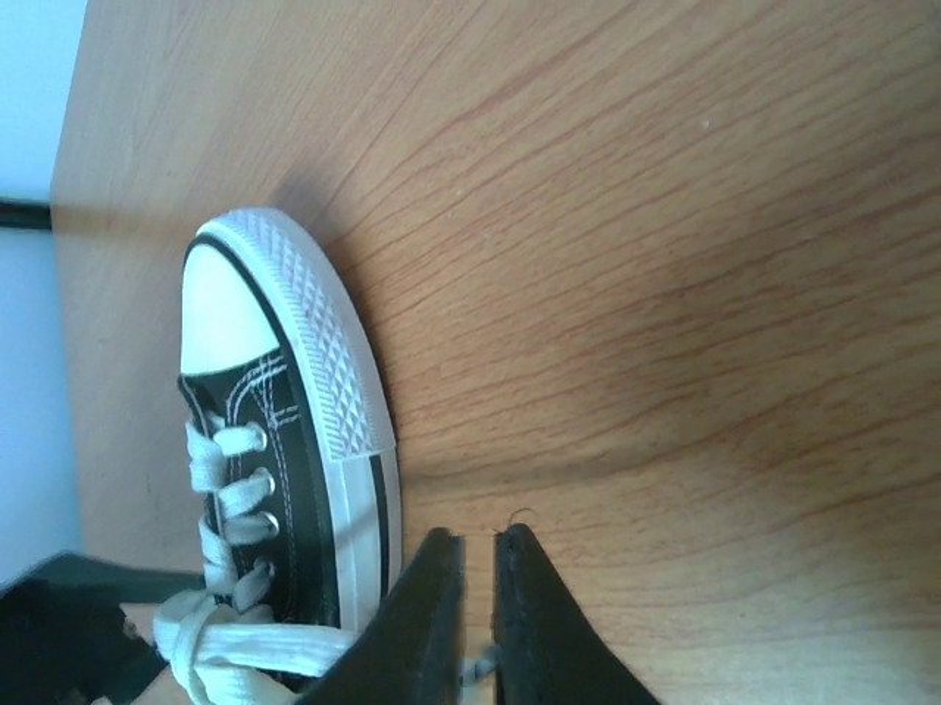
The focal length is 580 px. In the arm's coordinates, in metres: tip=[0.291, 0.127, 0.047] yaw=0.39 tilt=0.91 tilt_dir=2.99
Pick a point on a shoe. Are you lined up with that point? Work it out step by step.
Shoe: at (288, 432)
Going straight down, the gripper lands at: (617, 508)
Error right in the image ≈ -0.092 m
Error up in the image ≈ 0.007 m
Image right, in the arm's axes = (cos(yaw), sin(yaw)) = (cos(0.39), sin(0.39)) = (0.925, 0.380)
Image up, in the arm's axes = (-sin(yaw), cos(yaw)) = (-0.380, 0.925)
Move = error right × image right + error up × image up = -0.092 × (0.925, 0.380) + 0.007 × (-0.380, 0.925) = (-0.088, -0.028) m
Target = tip + move = (0.291, 0.127) + (-0.088, -0.028) = (0.203, 0.099) m
Distance to move = √((-0.088)² + (-0.028)²) = 0.092 m
Lined up (within 0.02 m)? 0.092 ≥ 0.02, so no
